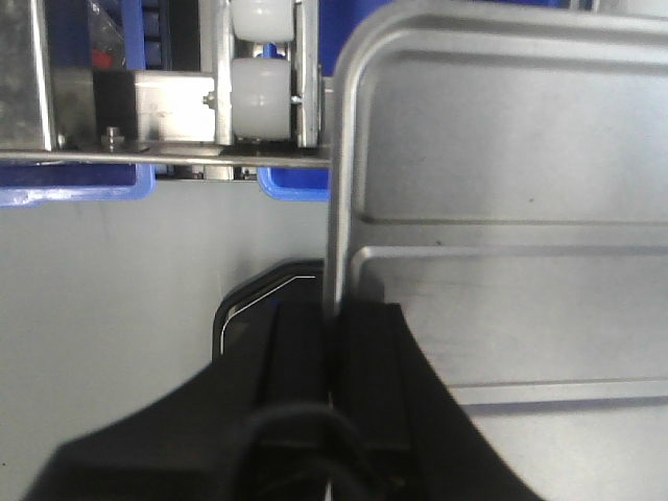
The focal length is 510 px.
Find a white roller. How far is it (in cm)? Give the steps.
Pixel: (261, 80)
Edges: (261, 57), (261, 138)
Apparent size = 138 − 57 = 81 px
Actual size ≈ 3.3 cm
Distance = focal length × actual size / apparent size = 510 × 3.3 / 81 = 20.8 cm
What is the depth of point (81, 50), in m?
0.222
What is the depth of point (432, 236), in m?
0.121
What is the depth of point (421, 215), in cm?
11.9
